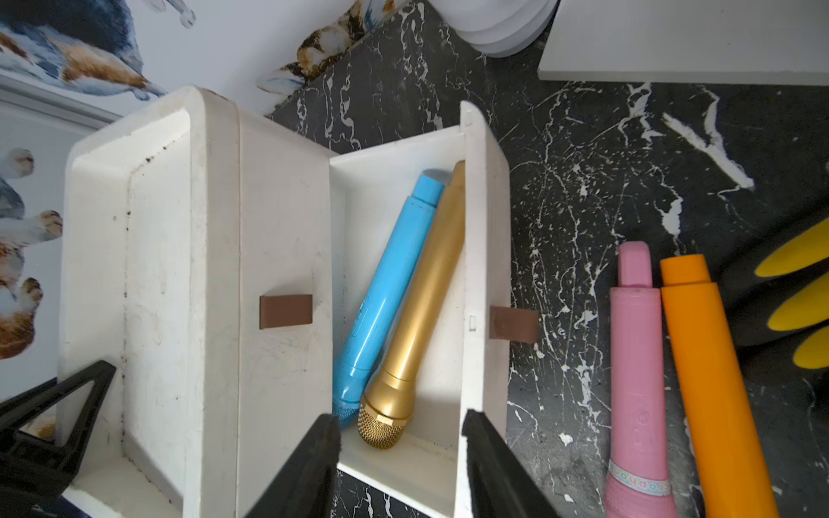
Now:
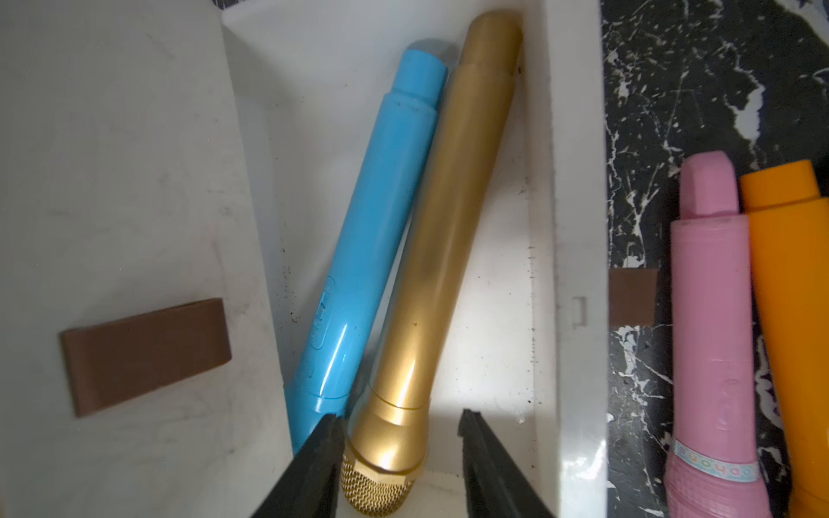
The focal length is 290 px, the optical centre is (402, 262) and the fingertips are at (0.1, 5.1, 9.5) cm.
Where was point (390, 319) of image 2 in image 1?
[397, 326]
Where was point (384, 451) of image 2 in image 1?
[385, 403]
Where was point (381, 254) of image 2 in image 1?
[398, 287]
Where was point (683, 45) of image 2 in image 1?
[624, 165]
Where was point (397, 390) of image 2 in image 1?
[397, 368]
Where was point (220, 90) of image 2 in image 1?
[324, 197]
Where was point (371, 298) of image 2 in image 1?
[389, 312]
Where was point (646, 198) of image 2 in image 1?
[598, 268]
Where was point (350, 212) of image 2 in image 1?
[382, 258]
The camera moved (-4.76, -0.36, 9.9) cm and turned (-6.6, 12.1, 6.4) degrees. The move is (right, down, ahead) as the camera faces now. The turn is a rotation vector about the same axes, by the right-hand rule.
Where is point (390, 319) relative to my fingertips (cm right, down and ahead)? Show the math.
Same point in image 1: (397, 326)
Lens distortion: small
Corrected for the turn = (397, 326) rotated by (6.6, -12.1, -6.4) degrees = (341, 296)
Parallax in x = 341 - 390 = -49 px
Pixels from centre = 341 - 402 = -61 px
Depth = (focal length · move right - pixels from centre · move ahead) / parallax = (290 · (-4.76) - (-61) · 9.9) / (-49) = (-1380.4 - (-603.9)) / (-49) = -776.5 / (-49) = 15.8 cm
Right of the camera ≈ -0.7 cm
Down from the camera ≈ 2.9 cm
From the fingertips = (right, down, depth) - fingertips = (-0.7, 2.9, 15.8) - (0.1, 5.1, 9.5) = (-0.8, -2.2, 6.3) cm
If I closed now, would that point be between the fingertips? no
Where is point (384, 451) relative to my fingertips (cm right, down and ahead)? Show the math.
Same point in image 1: (385, 403)
Lens distortion: small
Corrected for the turn = (385, 403) rotated by (6.6, -12.1, -6.4) degrees = (338, 371)
Parallax in y = 371 - 451 = -80 px
Pixels from centre = 371 - 262 = 109 px
Depth = (focal length · move down - pixels from centre · move ahead) / parallax = (290 · (-0.36) - 109 · 9.9) / (-80) = (-104.4 - 1079.1) / (-80) = -1183.5 / (-80) = 14.8 cm
Right of the camera ≈ -0.9 cm
Down from the camera ≈ 9.0 cm
From the fingertips = (right, down, depth) - fingertips = (-0.9, 9.0, 14.8) - (0.1, 5.1, 9.5) = (-1.0, 3.9, 5.3) cm
If I closed now, would that point be between the fingertips? no
